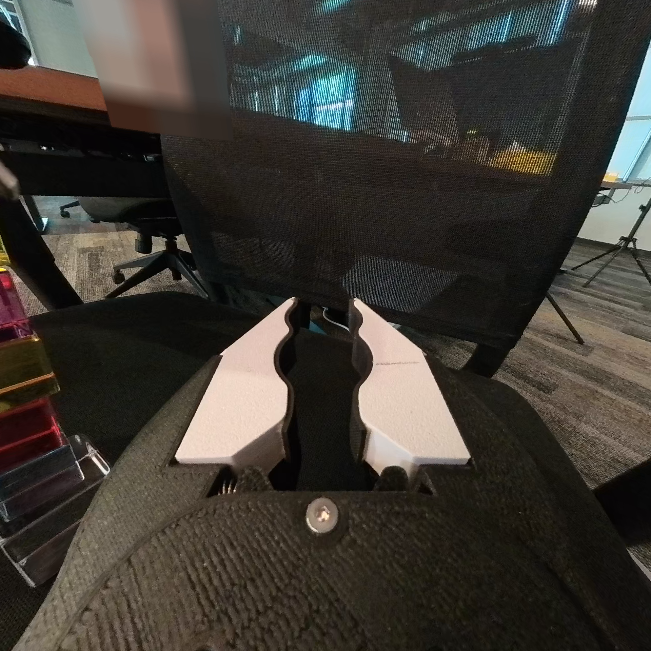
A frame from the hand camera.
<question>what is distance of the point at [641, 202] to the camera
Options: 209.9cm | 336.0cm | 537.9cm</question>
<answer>336.0cm</answer>
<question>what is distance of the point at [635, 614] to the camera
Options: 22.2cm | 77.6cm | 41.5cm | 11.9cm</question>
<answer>11.9cm</answer>
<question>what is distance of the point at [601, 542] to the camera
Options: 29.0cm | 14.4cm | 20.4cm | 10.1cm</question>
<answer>14.4cm</answer>
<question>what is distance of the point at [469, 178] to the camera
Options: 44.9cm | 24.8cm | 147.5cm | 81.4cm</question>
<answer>24.8cm</answer>
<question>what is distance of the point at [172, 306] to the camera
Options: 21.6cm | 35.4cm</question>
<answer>35.4cm</answer>
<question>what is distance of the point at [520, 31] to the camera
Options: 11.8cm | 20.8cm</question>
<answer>20.8cm</answer>
